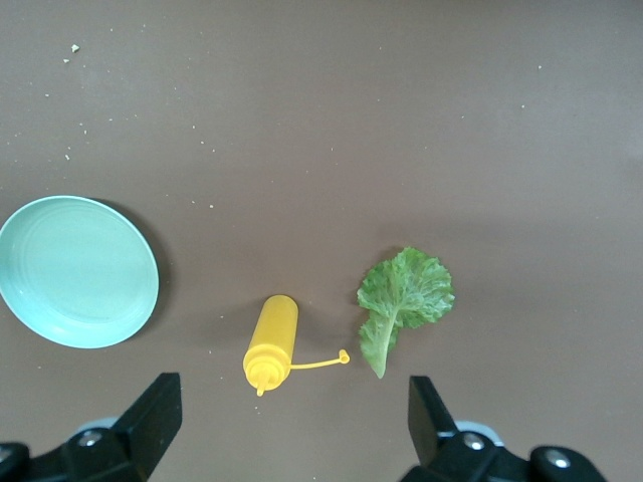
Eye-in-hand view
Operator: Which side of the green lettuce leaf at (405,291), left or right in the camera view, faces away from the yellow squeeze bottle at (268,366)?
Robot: Right.
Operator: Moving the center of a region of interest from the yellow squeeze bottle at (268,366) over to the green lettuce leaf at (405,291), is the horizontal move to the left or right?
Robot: Right.
